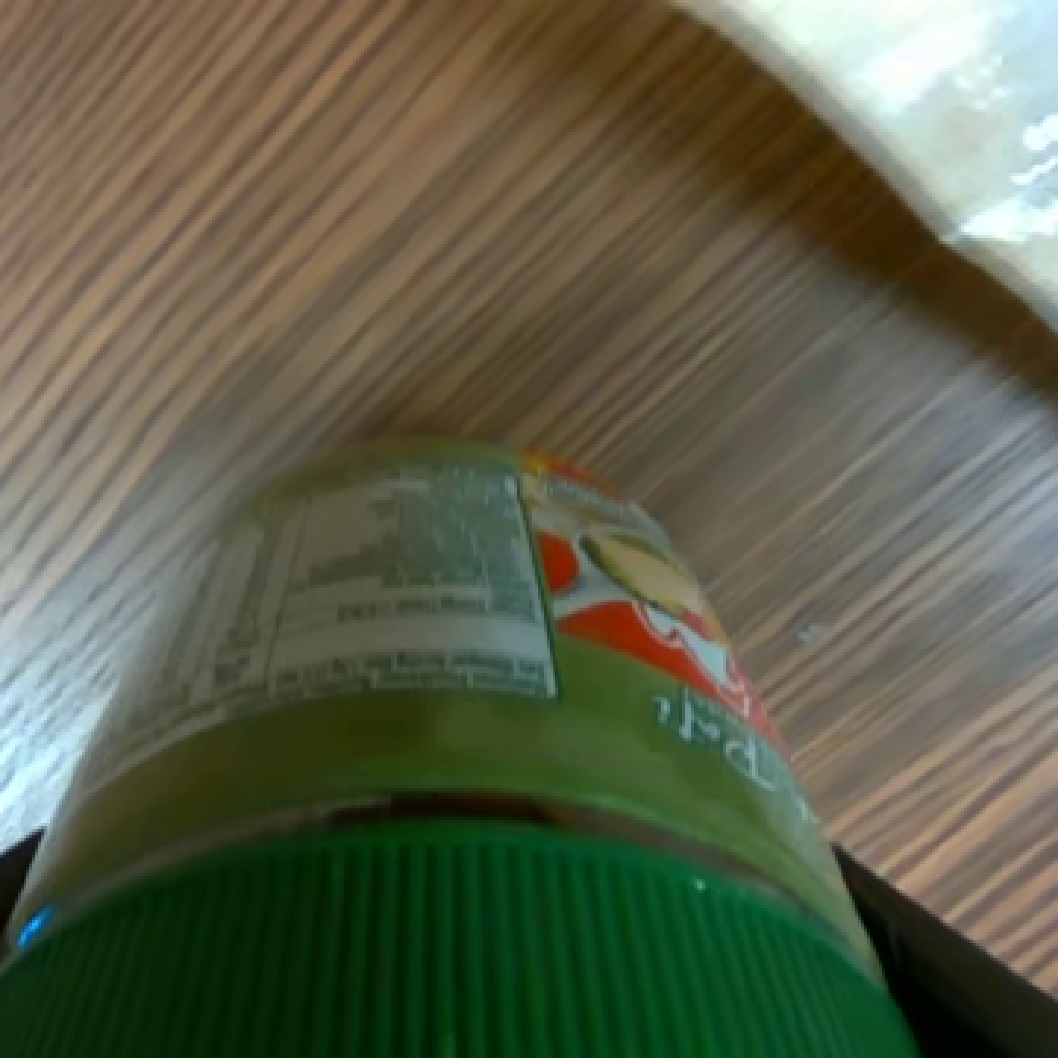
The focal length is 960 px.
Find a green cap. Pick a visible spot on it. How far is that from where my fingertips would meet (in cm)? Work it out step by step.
Where the fingertips would meet: pixel (427, 876), depth ~ 9.5 cm
Green cap: pixel (389, 938), depth ~ 5.2 cm
Forward = object depth - fingertip depth = 5.2 - 9.5 = -4.3 cm
Right of the fingertips ~ -0.2 cm
Down from the fingertips ~ -1.2 cm
Straight-line distance = sqrt(forward**2 + right**2 + down**2) = sqrt((-4.3)**2 + (-0.2)**2 + (-1.2)**2) = 4.5 cm
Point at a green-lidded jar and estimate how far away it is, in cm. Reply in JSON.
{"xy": [433, 836], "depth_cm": 5.7}
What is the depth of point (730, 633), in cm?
13.7
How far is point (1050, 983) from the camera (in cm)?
14.5
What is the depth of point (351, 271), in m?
0.13
